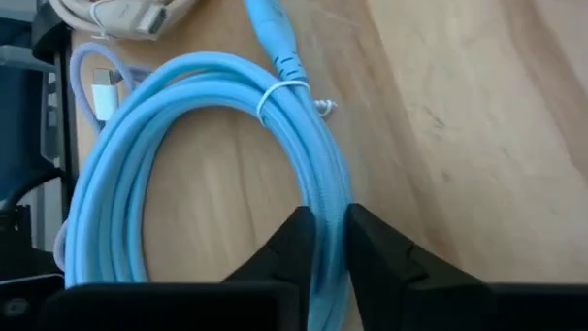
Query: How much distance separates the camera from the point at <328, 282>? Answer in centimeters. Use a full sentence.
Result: Relative to the camera, the point at <328, 282> sits at a depth of 9.9 centimeters.
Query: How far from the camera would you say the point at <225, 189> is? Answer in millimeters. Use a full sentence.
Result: The depth of the point at <225, 189> is 141 millimeters.
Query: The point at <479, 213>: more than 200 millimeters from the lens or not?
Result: no
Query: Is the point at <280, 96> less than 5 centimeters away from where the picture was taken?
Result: no
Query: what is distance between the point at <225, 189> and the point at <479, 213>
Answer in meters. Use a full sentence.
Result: Measured point to point, the point at <225, 189> and the point at <479, 213> are 0.099 meters apart.
